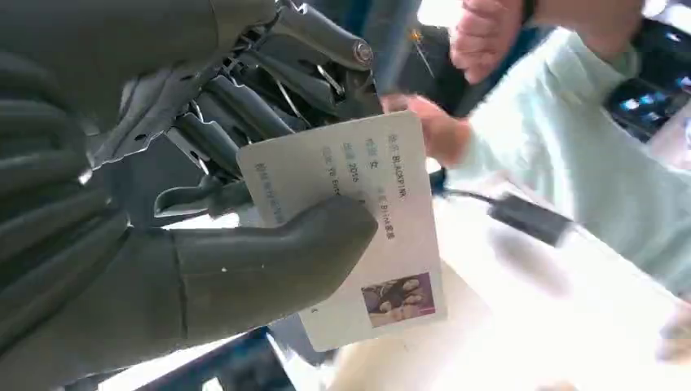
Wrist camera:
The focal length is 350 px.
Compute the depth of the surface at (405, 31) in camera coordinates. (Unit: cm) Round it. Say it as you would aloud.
Two hundred twenty-five centimetres

